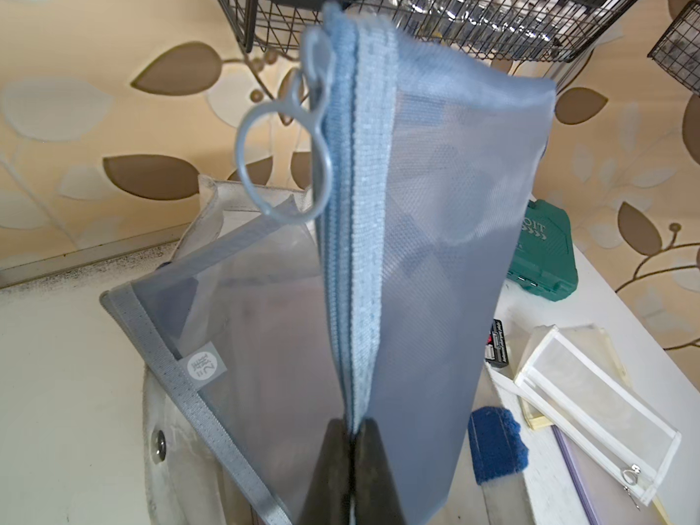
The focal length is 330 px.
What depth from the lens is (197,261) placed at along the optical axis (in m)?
0.204

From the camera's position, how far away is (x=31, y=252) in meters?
0.397

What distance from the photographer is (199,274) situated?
20.5 centimetres

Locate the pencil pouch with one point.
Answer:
[435, 262]

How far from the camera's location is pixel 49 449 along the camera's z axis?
1.066ft

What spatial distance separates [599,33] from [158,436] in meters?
0.473

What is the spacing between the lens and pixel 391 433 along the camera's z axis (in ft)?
0.415

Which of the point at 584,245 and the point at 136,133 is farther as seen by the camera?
the point at 584,245

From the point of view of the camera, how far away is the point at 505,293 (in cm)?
57.4

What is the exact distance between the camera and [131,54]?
287mm

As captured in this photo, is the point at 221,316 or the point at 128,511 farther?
the point at 128,511

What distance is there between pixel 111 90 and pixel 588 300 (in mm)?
772

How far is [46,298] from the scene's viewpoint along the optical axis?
385 mm

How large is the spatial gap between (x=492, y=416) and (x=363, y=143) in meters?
0.217

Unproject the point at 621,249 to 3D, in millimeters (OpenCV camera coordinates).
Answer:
(568, -27, 681)

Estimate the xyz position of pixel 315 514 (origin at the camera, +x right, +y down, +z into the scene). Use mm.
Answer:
(-6, 44, 64)

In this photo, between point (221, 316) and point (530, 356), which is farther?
point (530, 356)

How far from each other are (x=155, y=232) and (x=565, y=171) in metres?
0.812
